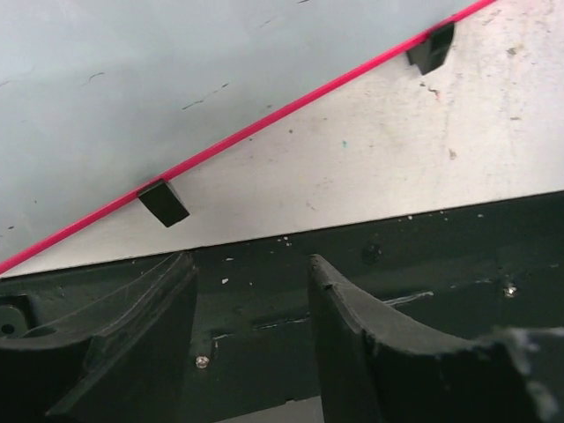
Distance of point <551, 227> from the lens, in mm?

roughly 299 mm

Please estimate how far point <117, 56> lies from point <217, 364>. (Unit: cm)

roughly 19.3 cm

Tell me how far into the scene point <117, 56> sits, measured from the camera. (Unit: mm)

roughly 178 mm

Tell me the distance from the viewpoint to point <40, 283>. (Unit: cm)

roughly 20.0 cm

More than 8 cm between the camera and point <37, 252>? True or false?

true

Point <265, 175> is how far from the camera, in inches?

roughly 8.6 in

